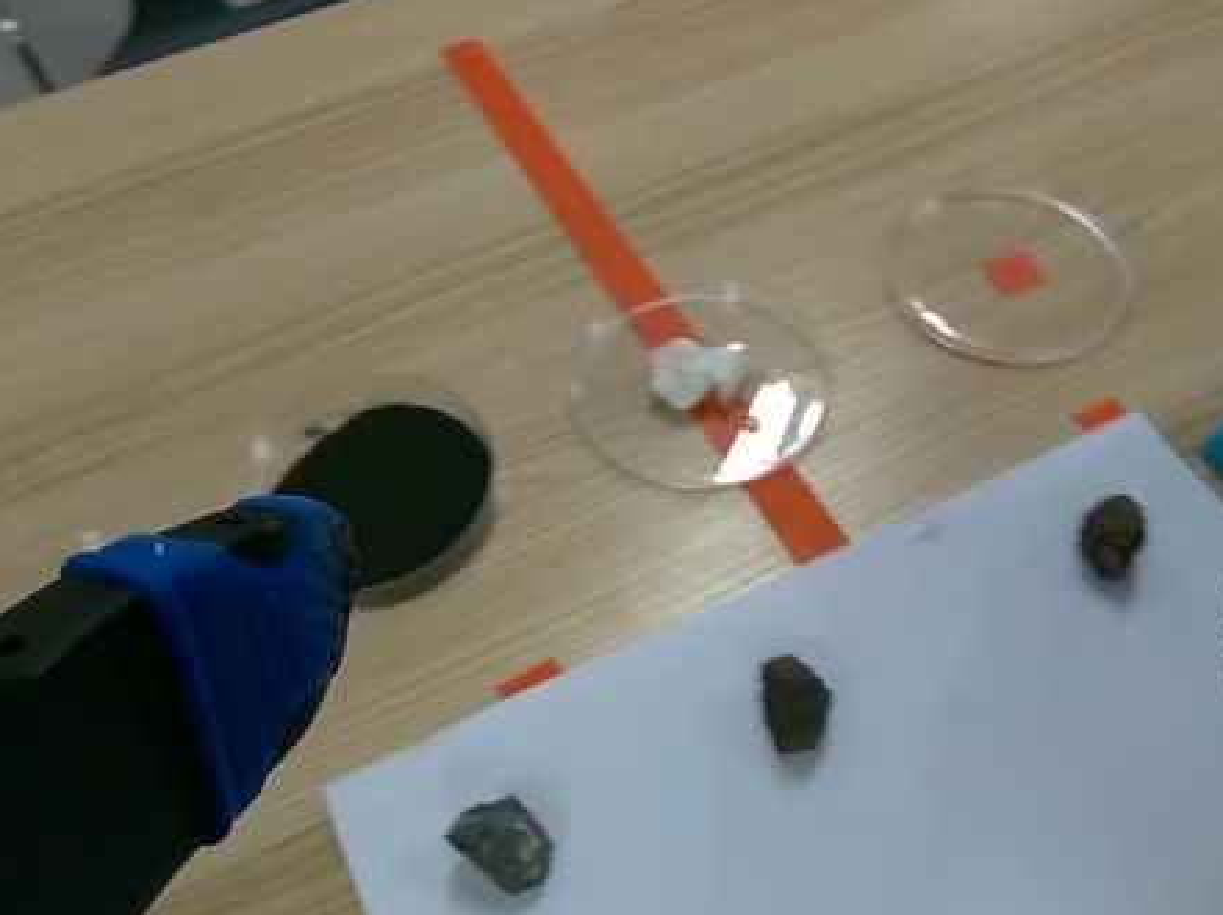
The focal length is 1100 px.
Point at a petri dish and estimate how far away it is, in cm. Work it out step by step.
Pixel: (1008, 275)
Endpoints: (888, 277), (1132, 277)
Size in the image = 1132 − 888 = 244 px
Physical size ≈ 9.4 cm
Distance from the camera = focal length × physical size ÷ size in the image = 1100 × 9.4 ÷ 244 = 42.4 cm
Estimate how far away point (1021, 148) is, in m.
0.46
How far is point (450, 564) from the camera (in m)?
0.36
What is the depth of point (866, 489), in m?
0.37
